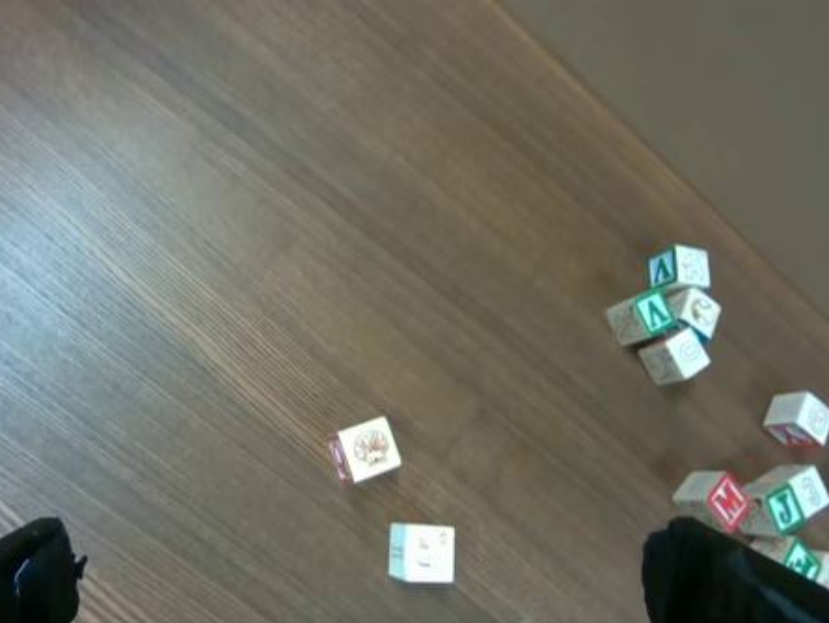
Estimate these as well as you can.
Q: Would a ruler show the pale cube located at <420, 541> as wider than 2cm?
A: yep
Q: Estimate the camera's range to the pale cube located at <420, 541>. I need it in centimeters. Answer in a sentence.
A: The pale cube located at <420, 541> is at a depth of 33.9cm.
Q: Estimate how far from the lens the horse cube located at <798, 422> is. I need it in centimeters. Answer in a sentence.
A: Seen from the camera, the horse cube located at <798, 422> lies at a depth of 44.8cm.
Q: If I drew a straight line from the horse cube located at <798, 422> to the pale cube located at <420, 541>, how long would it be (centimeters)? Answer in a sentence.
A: Going straight from the horse cube located at <798, 422> to the pale cube located at <420, 541> covers 31.6cm.
